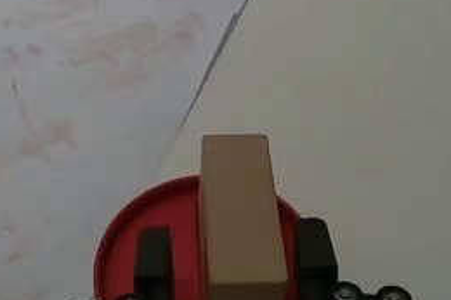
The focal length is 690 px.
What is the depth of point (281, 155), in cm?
23.7
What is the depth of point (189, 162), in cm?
23.5
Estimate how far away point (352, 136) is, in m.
0.244
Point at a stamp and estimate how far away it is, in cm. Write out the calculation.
Location: (238, 233)
Edges: (204, 241), (282, 236)
Span in pixels = √((282 − 204)² + (241 − 236)²) = 78 px
True span ≈ 1.9 cm
Distance from the camera = focal length × true span / span in pixels = 690 × 1.9 / 78 = 16.8 cm
